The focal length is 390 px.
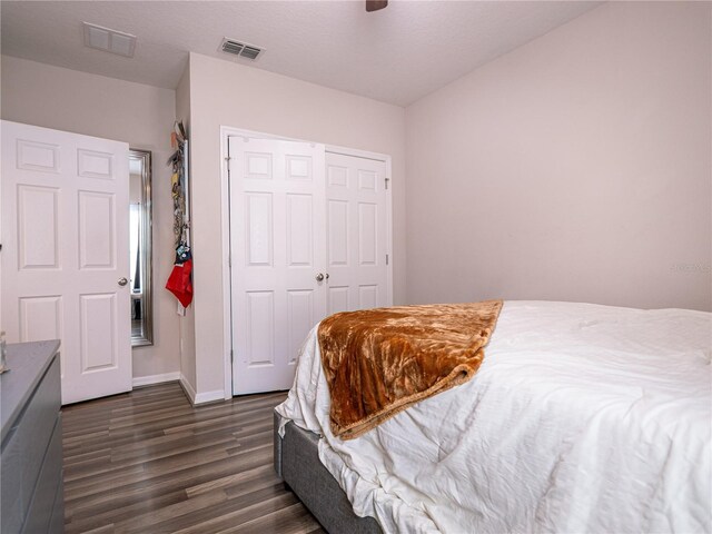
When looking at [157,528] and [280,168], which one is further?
[280,168]

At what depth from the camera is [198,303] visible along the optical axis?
3.04m

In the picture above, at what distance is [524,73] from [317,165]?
178cm

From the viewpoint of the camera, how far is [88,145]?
3.07 metres

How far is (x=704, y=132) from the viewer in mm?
2037

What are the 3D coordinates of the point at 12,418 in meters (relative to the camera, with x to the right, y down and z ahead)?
(-0.65, 0.29, 0.73)

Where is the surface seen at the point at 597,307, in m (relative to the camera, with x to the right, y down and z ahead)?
(1.25, 0.21, 2.00)

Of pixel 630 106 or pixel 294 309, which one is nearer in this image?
pixel 630 106

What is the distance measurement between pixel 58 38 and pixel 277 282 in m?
2.32

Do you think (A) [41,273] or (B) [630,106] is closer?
(B) [630,106]

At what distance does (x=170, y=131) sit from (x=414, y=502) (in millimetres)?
3674

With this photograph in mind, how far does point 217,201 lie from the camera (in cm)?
311

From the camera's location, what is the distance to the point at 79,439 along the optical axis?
238 centimetres

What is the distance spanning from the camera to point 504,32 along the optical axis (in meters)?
2.77

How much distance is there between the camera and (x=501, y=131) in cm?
309

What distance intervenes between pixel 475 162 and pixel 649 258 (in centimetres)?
151

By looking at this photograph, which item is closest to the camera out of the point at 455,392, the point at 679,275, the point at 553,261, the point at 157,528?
the point at 455,392

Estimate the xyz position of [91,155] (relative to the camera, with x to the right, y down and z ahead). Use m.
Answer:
(-2.10, -0.89, 3.09)

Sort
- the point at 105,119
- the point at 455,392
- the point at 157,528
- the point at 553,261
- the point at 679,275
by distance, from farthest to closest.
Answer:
the point at 105,119
the point at 553,261
the point at 679,275
the point at 157,528
the point at 455,392

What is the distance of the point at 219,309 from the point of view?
312cm

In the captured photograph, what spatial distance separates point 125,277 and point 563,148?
352 cm

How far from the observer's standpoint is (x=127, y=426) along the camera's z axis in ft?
8.46

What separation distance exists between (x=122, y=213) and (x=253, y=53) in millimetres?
1672
